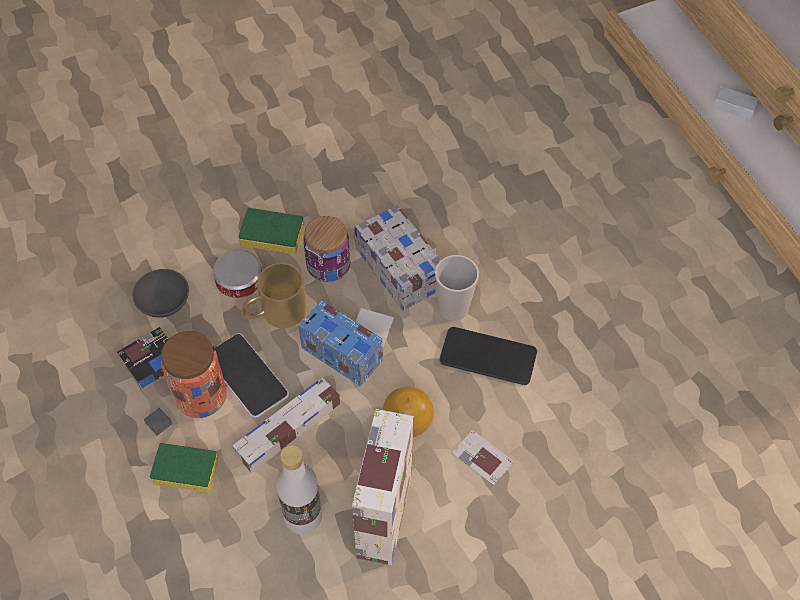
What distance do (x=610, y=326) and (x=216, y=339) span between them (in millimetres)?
685

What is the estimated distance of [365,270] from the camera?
1.94m

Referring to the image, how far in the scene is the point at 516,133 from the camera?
6.920 feet

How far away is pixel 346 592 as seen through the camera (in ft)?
5.32

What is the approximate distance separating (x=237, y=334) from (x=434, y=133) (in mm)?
579

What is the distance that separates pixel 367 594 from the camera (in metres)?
1.62

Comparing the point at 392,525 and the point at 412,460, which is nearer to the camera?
the point at 392,525

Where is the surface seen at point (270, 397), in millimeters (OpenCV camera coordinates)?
(-215, 162, 1788)

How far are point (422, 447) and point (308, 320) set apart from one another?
0.926 ft

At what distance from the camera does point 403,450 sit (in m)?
1.51

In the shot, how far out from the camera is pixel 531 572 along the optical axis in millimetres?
1641

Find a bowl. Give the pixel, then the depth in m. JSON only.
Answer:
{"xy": [160, 293], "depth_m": 1.901}

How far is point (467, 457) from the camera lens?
174.1 cm

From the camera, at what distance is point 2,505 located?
169.3 cm

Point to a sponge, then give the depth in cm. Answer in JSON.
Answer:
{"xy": [184, 467], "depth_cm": 169.8}

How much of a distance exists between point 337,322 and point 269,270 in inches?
6.16

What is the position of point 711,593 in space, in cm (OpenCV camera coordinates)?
(47.1, 44.4, 162.5)

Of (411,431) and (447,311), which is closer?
(411,431)
